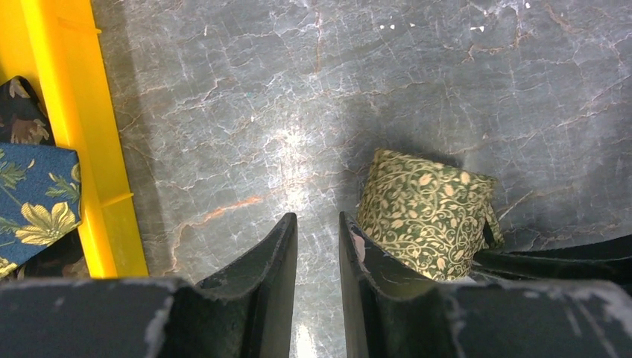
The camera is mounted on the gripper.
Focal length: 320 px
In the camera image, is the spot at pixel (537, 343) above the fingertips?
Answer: No.
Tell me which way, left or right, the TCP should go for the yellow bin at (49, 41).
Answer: Left.
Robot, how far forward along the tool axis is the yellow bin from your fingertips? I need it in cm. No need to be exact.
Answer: 10 cm.
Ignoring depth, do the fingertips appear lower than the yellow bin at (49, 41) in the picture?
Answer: Yes.
